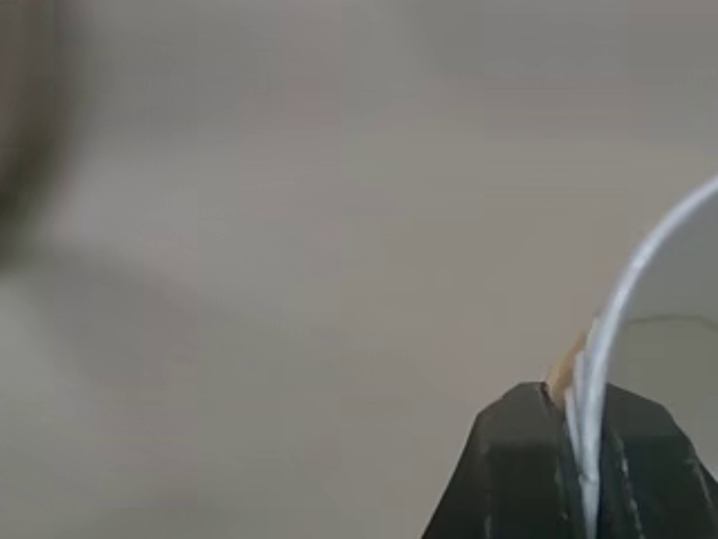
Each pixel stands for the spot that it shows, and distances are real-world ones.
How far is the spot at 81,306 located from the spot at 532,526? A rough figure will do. Approximately 5 in
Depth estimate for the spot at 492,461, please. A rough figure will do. Approximately 3 in
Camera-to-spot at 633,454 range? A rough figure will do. Approximately 3 in
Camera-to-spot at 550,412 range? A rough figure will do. Approximately 3 in
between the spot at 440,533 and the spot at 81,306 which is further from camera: The spot at 81,306
